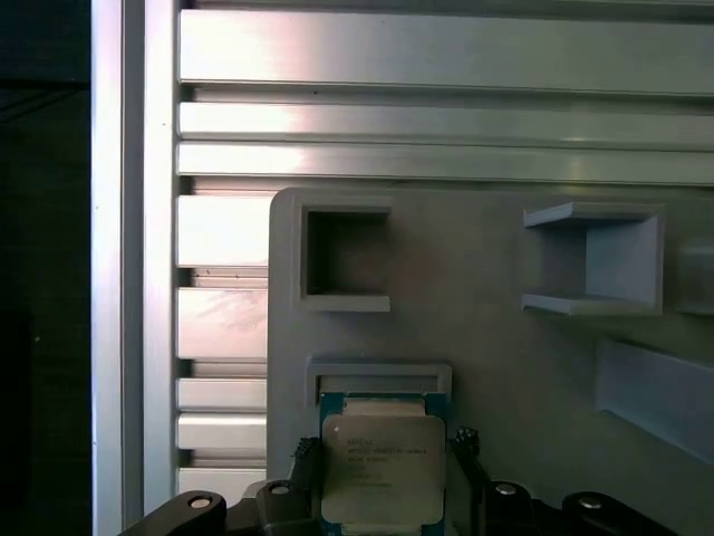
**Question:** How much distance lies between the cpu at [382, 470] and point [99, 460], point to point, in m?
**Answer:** 0.129 m

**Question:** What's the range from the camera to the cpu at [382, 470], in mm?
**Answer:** 152 mm

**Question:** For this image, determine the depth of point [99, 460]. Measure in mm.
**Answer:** 192 mm

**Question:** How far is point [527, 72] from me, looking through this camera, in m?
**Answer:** 0.190 m

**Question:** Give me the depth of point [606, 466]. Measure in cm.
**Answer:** 19.2 cm

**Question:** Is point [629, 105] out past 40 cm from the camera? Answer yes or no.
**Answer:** no

